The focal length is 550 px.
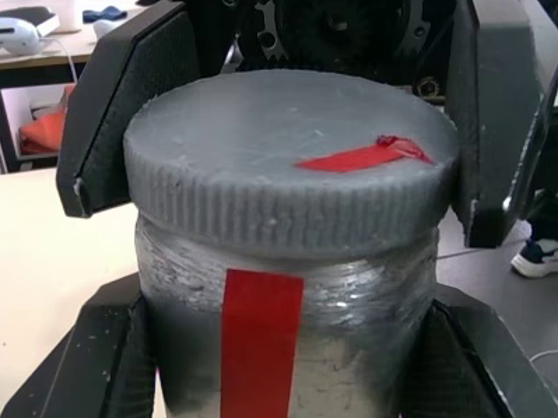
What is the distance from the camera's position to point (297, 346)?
7.0cm

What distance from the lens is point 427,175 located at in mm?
67

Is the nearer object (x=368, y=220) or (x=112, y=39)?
(x=368, y=220)

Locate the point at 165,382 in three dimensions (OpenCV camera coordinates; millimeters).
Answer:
(-18, 28, 86)

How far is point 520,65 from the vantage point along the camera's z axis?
77 millimetres

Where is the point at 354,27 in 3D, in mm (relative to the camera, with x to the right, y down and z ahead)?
(18, -44, 138)

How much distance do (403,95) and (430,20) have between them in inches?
1.72

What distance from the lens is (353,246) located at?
6.5cm

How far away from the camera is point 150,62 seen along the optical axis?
0.325 ft

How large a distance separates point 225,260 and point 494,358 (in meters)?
0.035

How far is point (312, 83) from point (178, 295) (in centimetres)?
4.9

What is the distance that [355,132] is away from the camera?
77 mm

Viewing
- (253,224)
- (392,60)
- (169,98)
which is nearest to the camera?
(253,224)

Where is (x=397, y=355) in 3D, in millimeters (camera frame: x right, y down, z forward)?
(17, 21, 79)

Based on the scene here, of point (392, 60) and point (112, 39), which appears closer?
point (112, 39)

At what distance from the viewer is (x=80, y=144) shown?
0.075 m

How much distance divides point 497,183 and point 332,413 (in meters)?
0.038

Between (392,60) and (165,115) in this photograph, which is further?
(392,60)

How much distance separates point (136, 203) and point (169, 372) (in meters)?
0.028

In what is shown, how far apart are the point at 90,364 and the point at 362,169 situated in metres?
0.041

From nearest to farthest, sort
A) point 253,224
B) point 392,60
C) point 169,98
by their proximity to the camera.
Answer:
point 253,224 → point 169,98 → point 392,60

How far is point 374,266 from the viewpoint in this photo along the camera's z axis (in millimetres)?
69

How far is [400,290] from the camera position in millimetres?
73
